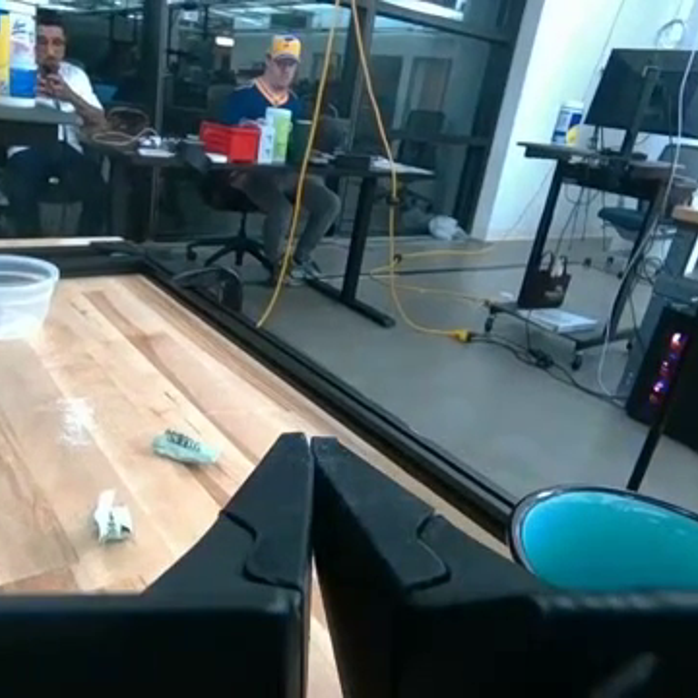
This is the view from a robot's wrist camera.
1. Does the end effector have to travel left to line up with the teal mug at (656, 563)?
no
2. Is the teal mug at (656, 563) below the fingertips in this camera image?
yes
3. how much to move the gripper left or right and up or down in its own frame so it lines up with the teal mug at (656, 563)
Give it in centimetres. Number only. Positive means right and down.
(14.4, 10.7)
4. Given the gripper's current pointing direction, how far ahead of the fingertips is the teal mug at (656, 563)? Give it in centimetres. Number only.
10.3
